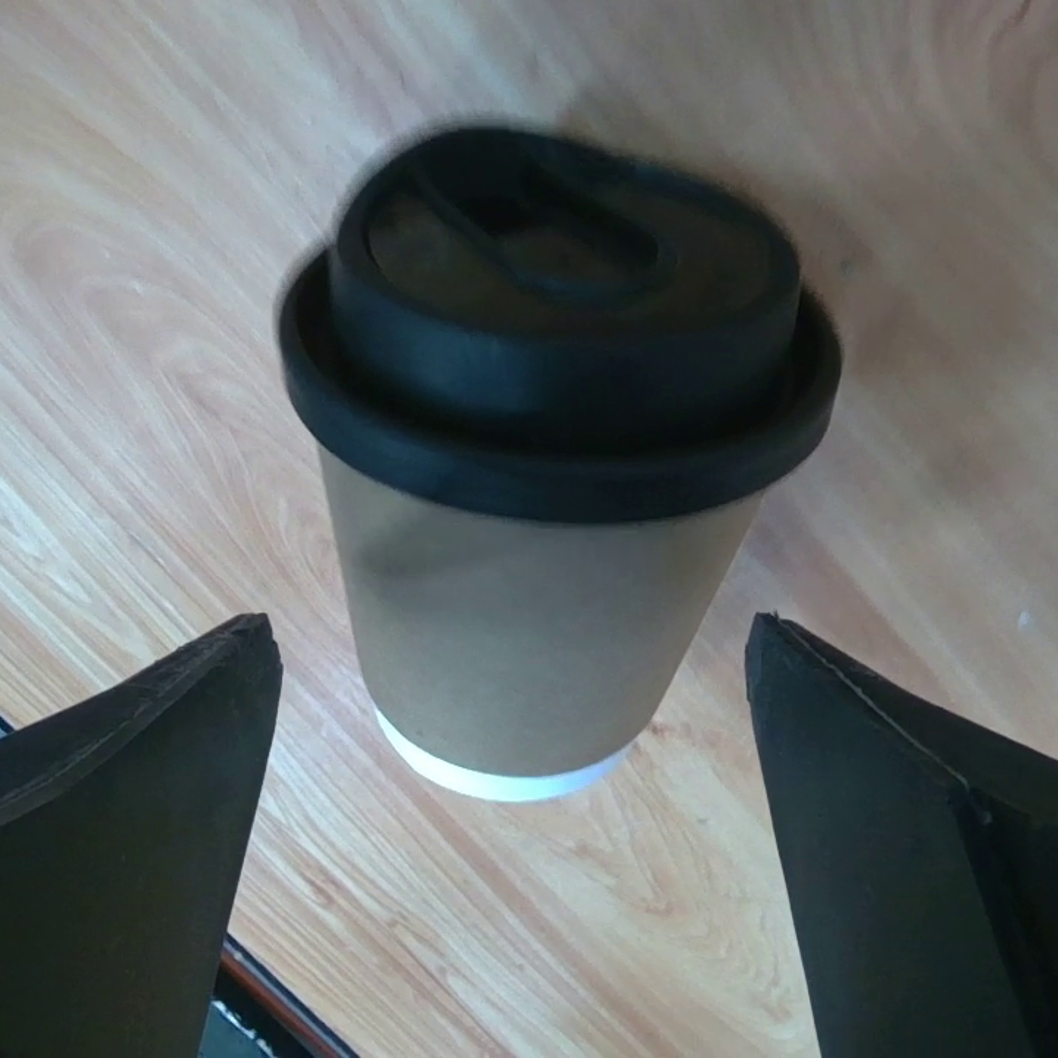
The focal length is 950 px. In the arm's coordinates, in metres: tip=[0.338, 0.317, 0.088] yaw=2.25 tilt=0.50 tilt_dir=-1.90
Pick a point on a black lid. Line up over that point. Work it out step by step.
Black lid: pixel (560, 343)
Going straight down, the gripper lands at: (508, 634)
Gap right in the image ≈ 0.008 m
Gap up in the image ≈ 0.048 m
Image right, in the arm's axes = (cos(yaw), sin(yaw)) = (cos(2.25), sin(2.25)) = (-0.628, 0.778)
Image up, in the arm's axes = (-sin(yaw), cos(yaw)) = (-0.778, -0.628)
Move = gap right × image right + gap up × image up = 0.008 × (-0.628, 0.778) + 0.048 × (-0.778, -0.628) = (-0.042, -0.024) m
New position = tip + move = (0.338, 0.317) + (-0.042, -0.024) = (0.296, 0.293) m
Length of the move = √((-0.042)² + (-0.024)²) = 0.048 m
Lined up to begin with (within 0.02 m)? 0.048 ≥ 0.02, so no
